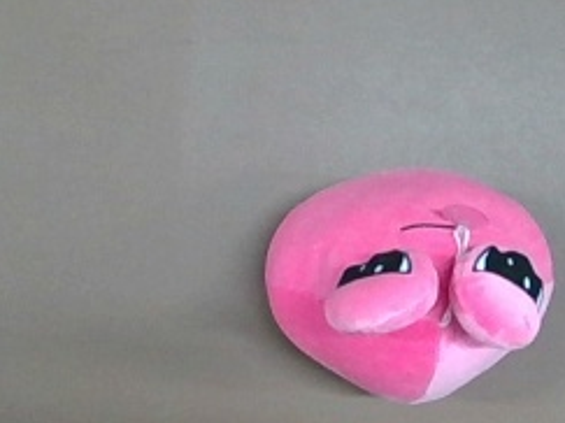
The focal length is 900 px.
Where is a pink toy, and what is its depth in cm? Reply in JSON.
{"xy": [408, 277], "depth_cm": 47.3}
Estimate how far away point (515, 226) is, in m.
0.543
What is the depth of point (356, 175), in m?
0.659
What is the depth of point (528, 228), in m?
0.556
